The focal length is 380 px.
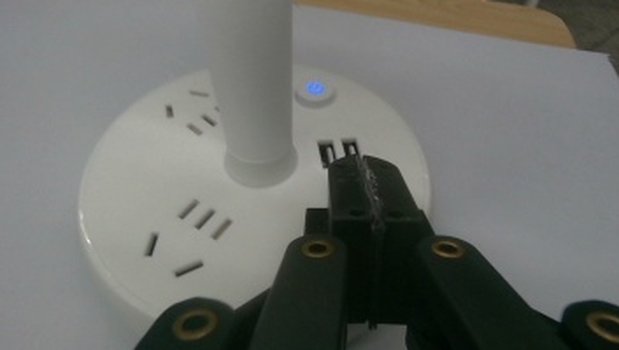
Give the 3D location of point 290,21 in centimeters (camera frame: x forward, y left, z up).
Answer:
(8.7, 0.4, 3.5)

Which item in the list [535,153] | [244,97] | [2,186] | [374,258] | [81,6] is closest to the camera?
[374,258]

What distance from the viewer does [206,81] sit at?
15.6 cm

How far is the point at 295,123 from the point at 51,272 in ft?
0.33

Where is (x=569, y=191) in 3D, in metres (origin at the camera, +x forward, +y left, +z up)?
(0.168, -0.118, -0.008)

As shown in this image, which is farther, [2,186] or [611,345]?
[2,186]

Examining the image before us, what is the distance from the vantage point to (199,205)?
119 millimetres

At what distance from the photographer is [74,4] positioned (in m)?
0.25

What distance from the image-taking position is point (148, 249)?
110mm

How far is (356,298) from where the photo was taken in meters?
0.08

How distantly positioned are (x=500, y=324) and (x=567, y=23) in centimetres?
198.4

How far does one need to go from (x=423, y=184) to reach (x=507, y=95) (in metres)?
0.12

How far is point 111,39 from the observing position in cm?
22.5

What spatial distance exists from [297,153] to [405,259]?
0.07 meters

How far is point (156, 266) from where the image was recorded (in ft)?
0.35

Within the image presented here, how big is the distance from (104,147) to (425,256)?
0.12 meters

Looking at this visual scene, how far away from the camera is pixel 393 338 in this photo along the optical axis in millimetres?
113

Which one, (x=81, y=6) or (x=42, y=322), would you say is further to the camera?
(x=81, y=6)

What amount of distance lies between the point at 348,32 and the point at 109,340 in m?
0.20

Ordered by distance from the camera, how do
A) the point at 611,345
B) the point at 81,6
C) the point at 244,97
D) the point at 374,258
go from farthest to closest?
the point at 81,6, the point at 244,97, the point at 374,258, the point at 611,345

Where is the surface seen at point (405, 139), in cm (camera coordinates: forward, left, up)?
(14.1, -3.6, 1.3)

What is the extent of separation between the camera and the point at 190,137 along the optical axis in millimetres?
136

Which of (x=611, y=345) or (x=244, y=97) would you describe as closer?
(x=611, y=345)
